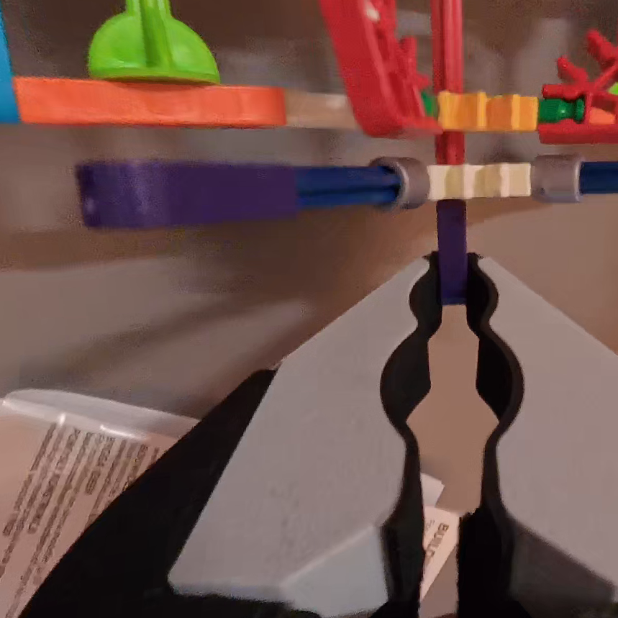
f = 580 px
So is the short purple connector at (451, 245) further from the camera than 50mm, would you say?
yes
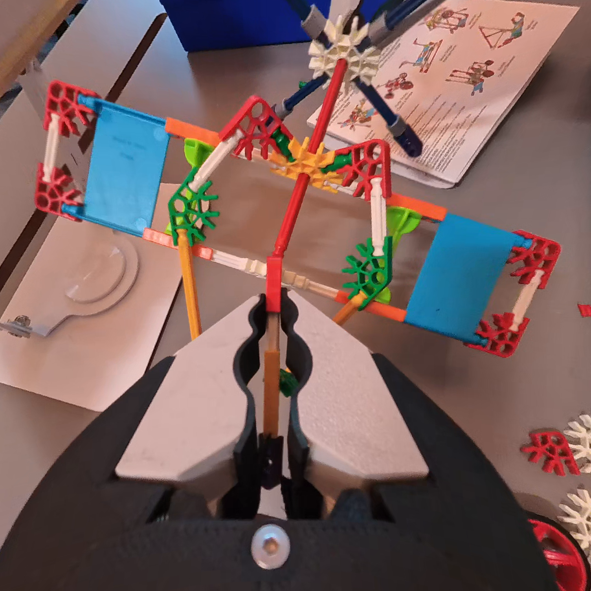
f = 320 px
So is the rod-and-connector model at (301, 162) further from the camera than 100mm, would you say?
yes
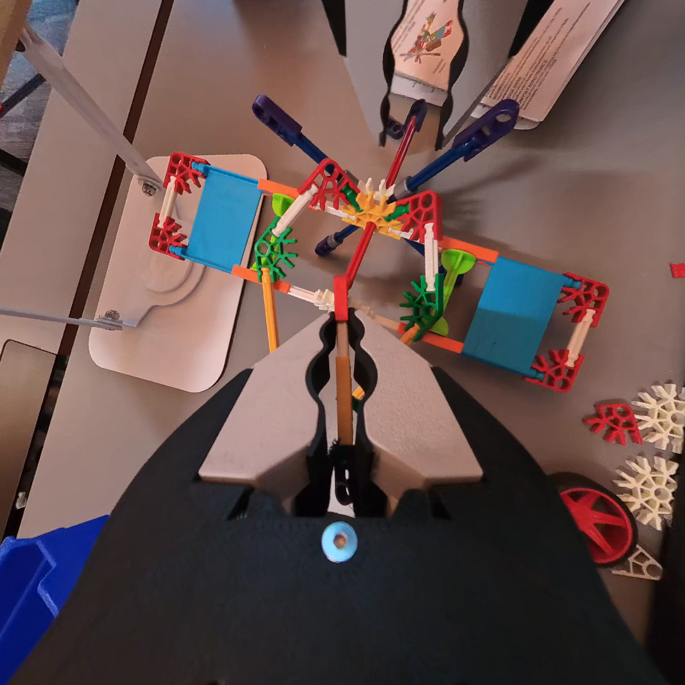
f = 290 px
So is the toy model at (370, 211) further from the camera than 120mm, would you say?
yes
